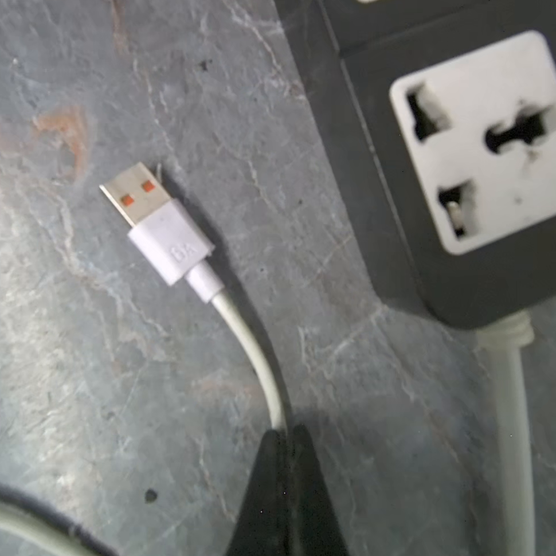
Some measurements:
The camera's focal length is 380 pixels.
Question: Compute the x-y correction (gripper frame, no approach) needed to point the gripper at the power strip at pixel 464,132.
Answer: right 3.5 cm / up 7.0 cm

Question: Quick check: fingertips to the power strip at pixel 464,132, along the approach axis, how far?
Answer: 1.3 cm

